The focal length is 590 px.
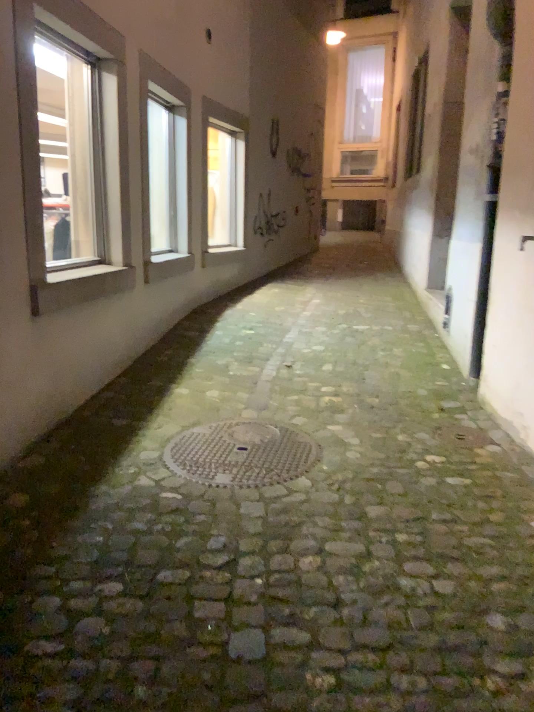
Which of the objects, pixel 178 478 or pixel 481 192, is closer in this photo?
pixel 178 478

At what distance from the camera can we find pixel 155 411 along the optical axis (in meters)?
3.08

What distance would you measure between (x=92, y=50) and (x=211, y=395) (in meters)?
1.93

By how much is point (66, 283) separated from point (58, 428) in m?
0.70

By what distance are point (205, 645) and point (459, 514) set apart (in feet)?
3.46

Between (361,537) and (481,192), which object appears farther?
(481,192)

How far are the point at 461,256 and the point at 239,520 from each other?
8.01ft

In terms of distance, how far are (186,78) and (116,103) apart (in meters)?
1.33

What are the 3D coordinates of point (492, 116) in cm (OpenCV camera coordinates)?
(120, -123, 314)

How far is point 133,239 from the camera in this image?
368 cm

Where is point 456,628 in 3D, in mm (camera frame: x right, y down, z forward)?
(515, 759, 1601)

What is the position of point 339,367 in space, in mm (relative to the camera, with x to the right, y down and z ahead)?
(468, 121, 3773)

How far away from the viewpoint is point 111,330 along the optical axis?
3.46 metres

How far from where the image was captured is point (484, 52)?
3.50 meters

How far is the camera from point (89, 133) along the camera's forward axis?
11.5ft

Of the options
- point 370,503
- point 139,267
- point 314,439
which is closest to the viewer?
point 370,503

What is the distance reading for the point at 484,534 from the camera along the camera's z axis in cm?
203

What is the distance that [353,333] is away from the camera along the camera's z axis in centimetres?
451

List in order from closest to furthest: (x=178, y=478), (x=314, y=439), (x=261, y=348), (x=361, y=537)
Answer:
(x=361, y=537)
(x=178, y=478)
(x=314, y=439)
(x=261, y=348)

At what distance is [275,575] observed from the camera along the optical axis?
5.94 ft

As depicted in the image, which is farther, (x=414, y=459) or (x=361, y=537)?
(x=414, y=459)

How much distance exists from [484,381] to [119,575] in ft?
7.17

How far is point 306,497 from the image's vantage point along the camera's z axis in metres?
2.26
